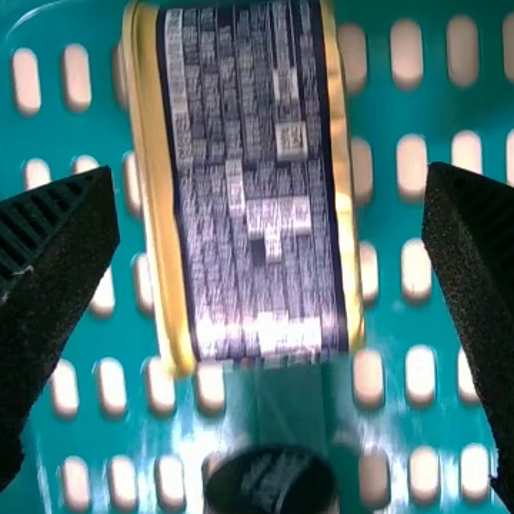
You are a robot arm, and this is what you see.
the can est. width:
50 mm.
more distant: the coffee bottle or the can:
The coffee bottle.
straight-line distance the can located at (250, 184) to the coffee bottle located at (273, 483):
88 mm.
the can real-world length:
88 mm.
